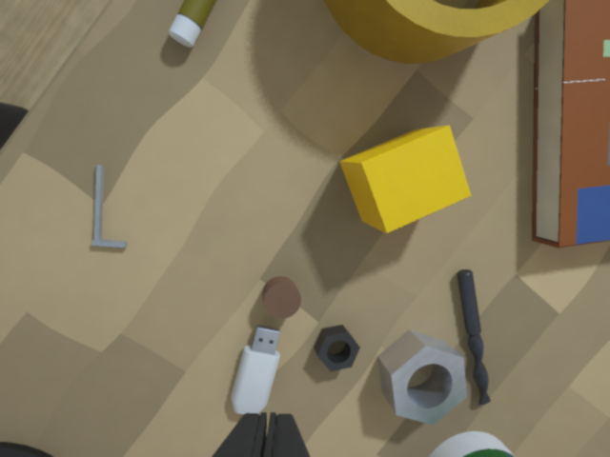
What's nearer the camera in this picture, the USB stick seen at 256,371 or the block seen at 406,178?
Answer:
block
Compute the depth difference, the nut seen at 341,356 minus the hex key seen at 99,214. (in centimetres)
Answer:
3.0
Is pixel 353,167 further back in the scene than pixel 517,112?
Answer:
no
